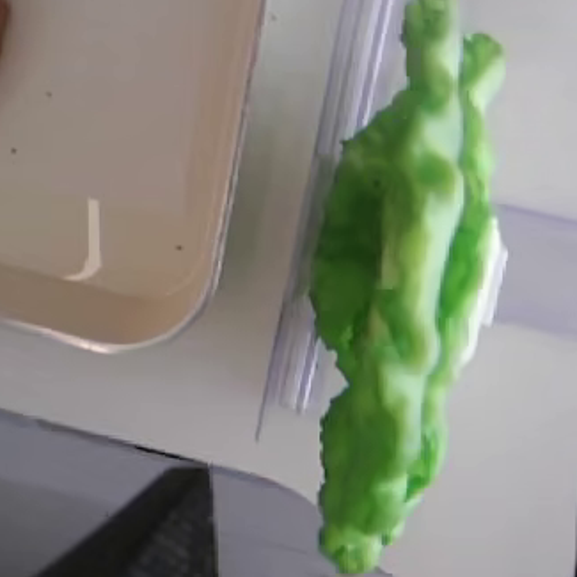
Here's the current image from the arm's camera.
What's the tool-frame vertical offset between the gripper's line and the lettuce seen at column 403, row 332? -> Up 2.2 cm
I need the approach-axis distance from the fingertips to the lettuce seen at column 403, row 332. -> 1.8 cm
